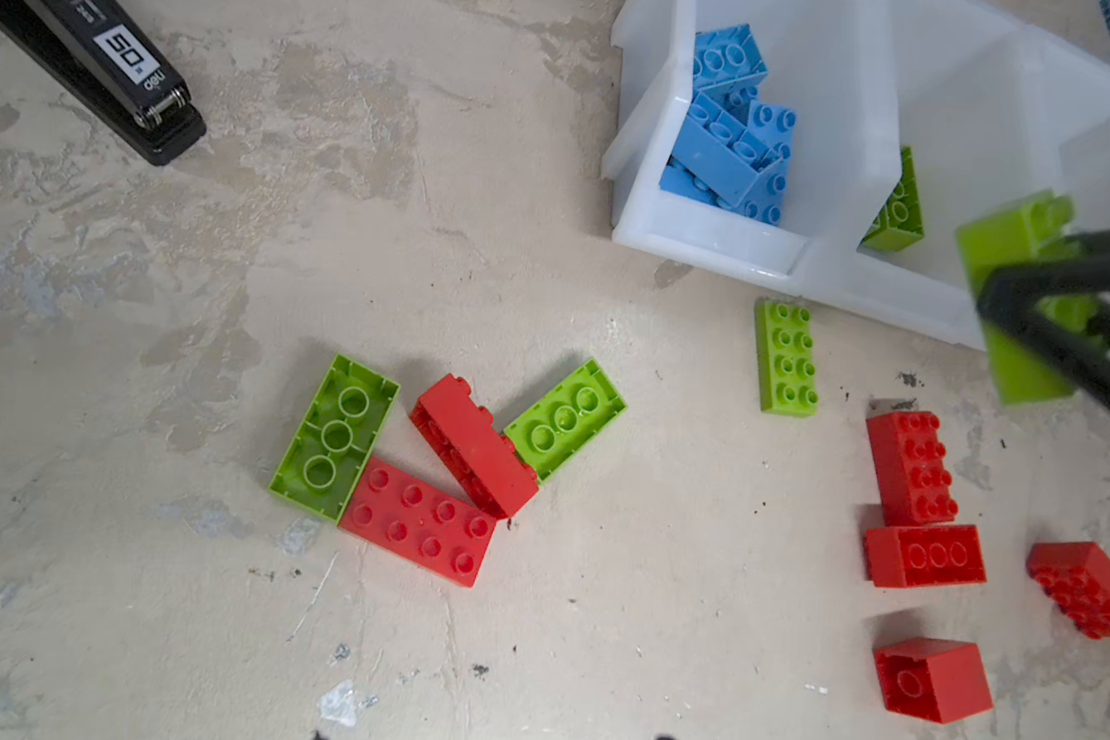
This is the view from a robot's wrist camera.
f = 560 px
1. If the lime green lego at (x=789, y=396) were turned to face the lime green studded plastic brick at (x=319, y=472), would it be facing to the left or right in the photo?
left
2. If the arm on the image's right takes whichever of the two is further right, which does it take, the lime green lego at (x=789, y=396) or the lime green studded plastic brick at (x=319, y=472)?
the lime green lego
